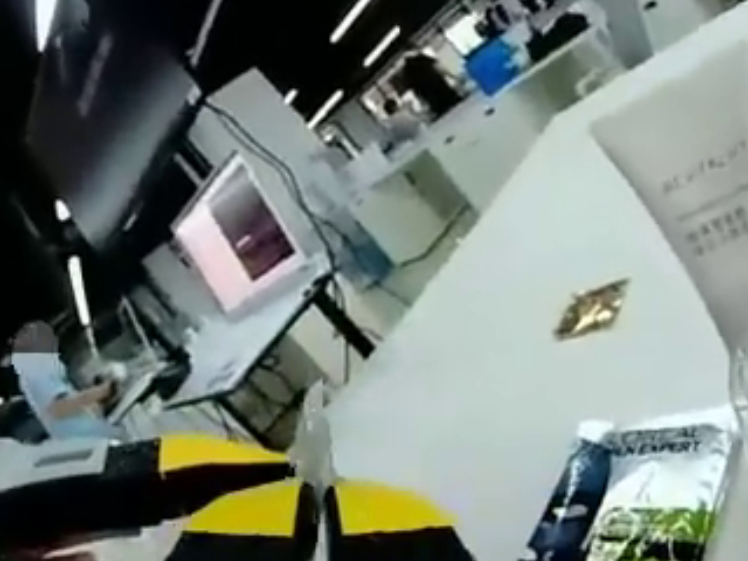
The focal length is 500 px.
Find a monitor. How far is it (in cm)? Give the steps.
Location: (232, 232)
Edge pixels: (201, 188), (265, 288)
Size in pixels = √((265 - 201)² + (288 - 188)²) = 119 px
Physical size ≈ 22.1 cm
Distance from the camera = focal length · physical size / size in pixels = 500 · 22.1 / 119 = 92.9 cm
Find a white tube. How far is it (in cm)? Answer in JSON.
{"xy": [709, 162], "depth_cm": 10.7}
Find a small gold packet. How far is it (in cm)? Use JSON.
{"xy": [594, 309], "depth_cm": 38.2}
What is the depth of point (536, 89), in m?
2.46
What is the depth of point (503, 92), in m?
2.45
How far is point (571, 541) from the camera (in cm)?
21.0
